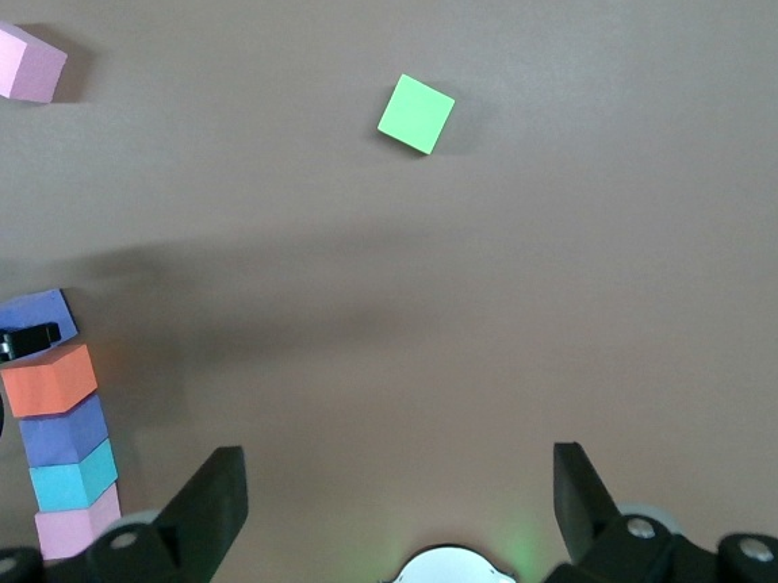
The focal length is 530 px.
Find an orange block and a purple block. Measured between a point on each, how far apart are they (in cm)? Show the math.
Orange block: at (49, 383), depth ≈ 58.0 cm
Purple block: at (58, 440), depth ≈ 59.9 cm
Offset in the image plane ≈ 7.0 cm
Depth offset = 59.9 − 58.0 = 1.9 cm
Straight-line distance = √(offset in the image plane² + depth offset²) = √(7.0² + 1.9²) = 7.3 cm
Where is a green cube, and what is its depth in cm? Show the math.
Pixel: (416, 112)
Edge pixels: (403, 140), (429, 87)
Apparent span = √((429 − 403)² + (140 − 87)²) = 59 px
Real span ≈ 6.0 cm
Distance = focal length × real span / apparent span = 530 × 6.0 / 59 = 53.9 cm
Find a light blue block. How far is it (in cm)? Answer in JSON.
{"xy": [68, 487], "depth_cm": 61.1}
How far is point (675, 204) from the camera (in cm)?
61.5
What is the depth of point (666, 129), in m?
0.596
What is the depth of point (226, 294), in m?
0.634
